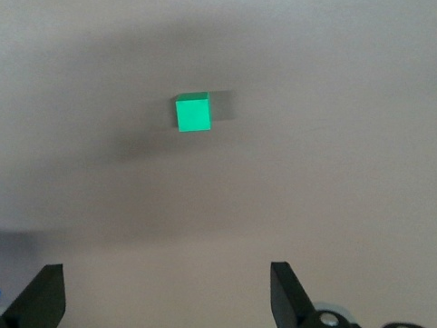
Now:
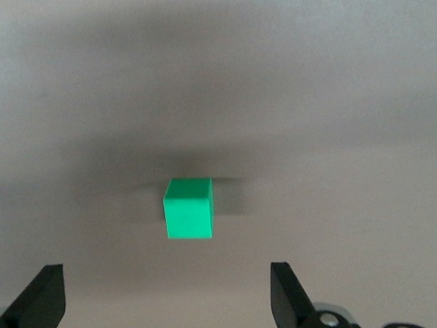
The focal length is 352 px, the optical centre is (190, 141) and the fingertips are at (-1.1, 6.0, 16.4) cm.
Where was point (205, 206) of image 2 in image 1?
[205, 105]
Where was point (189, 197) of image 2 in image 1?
[194, 99]
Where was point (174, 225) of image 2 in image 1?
[183, 121]
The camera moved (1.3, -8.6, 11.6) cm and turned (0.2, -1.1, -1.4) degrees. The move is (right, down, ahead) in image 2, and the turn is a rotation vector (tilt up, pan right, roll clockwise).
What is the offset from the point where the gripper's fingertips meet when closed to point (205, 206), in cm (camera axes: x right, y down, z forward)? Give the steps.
Same point in image 1: (205, 105)
Lens distortion: small
Without the rotation = (205, 105) rotated by (-0.2, 1.1, 1.4) degrees = (213, 107)
Parallax in y = 107 - 206 = -99 px
Pixels from centre = 107 - 141 = -34 px
Depth = (focal length · move down - pixels from centre · move ahead) / parallax = (352 · (-8.6) - (-34) · 11.6) / (-99) = (-3027.2 - (-394.4)) / (-99) = -2632.8 / (-99) = 26.6 cm
Right of the camera = (x - centre x) · depth / focal length = (205 - 190) · 26.6 / 352 = 1.1 cm
Down from the camera = (y - centre y) · depth / focal length = (206 - 141) · 26.6 / 352 = 4.9 cm
From the fingertips = (right, down, depth) - fingertips = (1.1, 4.9, 26.6) - (-1.1, 6.0, 16.4) = (2.2, -1.1, 10.2) cm
Between the fingers? no
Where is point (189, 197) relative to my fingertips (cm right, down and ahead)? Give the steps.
Same point in image 1: (194, 99)
Lens distortion: small
Without the rotation = (194, 99) rotated by (-0.2, 1.1, 1.4) degrees = (202, 100)
Parallax in y = 100 - 197 = -97 px
Pixels from centre = 100 - 141 = -41 px
Depth = (focal length · move down - pixels from centre · move ahead) / parallax = (352 · (-8.6) - (-41) · 11.6) / (-97) = (-3027.2 - (-475.6)) / (-97) = -2551.6 / (-97) = 26.3 cm
Right of the camera = (x - centre x) · depth / focal length = (189 - 190) · 26.3 / 352 = -0.1 cm
Down from the camera = (y - centre y) · depth / focal length = (197 - 141) · 26.3 / 352 = 4.2 cm
From the fingertips = (right, down, depth) - fingertips = (-0.1, 4.2, 26.3) - (-1.1, 6.0, 16.4) = (1.0, -1.8, 9.9) cm
Between the fingers? no
